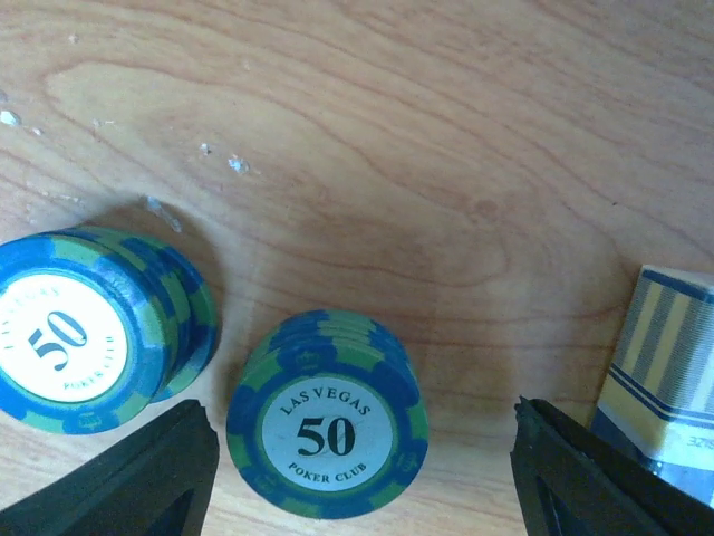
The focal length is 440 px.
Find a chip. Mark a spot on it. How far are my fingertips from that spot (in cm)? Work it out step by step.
Where the fingertips would meet: pixel (362, 422), depth: about 9.5 cm
Chip: pixel (328, 429), depth: about 8.5 cm
Forward = object depth - fingertip depth = 8.5 - 9.5 = -1.0 cm
Right of the fingertips: about -0.7 cm
Down from the fingertips: about -0.2 cm
Total distance = sqrt(forward^2 + right^2 + down^2) = sqrt((-1.0)^2 + (-0.7)^2 + (-0.2)^2) = 1.2 cm
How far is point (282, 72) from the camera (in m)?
0.09
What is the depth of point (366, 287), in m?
0.10
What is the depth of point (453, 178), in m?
0.09
